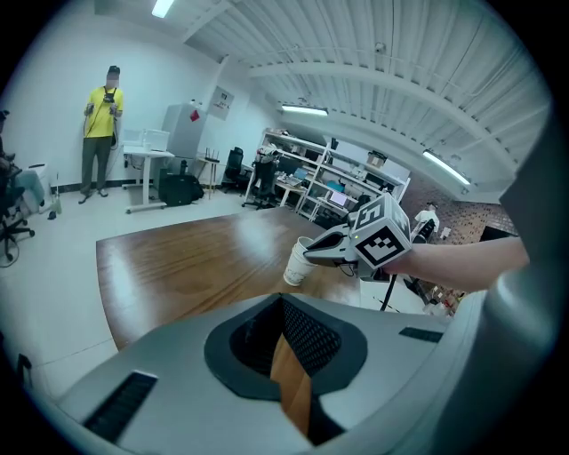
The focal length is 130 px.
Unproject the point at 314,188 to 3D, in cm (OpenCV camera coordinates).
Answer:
(86.5, -94.1, 346.9)

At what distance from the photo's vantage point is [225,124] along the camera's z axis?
93.67 inches

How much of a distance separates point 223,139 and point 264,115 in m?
1.567

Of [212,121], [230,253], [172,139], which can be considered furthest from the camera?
[212,121]

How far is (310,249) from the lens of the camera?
290 mm

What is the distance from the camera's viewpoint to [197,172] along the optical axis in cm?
232.2

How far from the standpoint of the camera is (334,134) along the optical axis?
124.57 inches

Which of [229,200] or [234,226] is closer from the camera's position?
[234,226]

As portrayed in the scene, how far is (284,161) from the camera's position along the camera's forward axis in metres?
3.060

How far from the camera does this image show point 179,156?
1.695 meters

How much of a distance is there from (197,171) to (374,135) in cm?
412.6

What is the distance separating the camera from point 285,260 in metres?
0.422

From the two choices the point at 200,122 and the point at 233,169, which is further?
the point at 233,169

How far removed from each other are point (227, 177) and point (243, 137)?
1122mm

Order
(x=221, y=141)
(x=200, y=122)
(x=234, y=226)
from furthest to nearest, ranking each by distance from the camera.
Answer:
(x=221, y=141), (x=200, y=122), (x=234, y=226)

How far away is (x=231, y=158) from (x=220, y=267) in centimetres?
343.5

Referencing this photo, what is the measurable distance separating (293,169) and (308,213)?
3.759 ft

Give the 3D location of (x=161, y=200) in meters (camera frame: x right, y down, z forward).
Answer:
(-1.828, -0.357, 1.615)

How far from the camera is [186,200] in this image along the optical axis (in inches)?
71.73

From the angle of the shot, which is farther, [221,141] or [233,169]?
[233,169]

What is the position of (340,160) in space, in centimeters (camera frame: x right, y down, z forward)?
(154.3, -166.5, 315.2)

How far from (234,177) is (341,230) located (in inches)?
139.12

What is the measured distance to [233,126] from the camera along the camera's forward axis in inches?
101.32
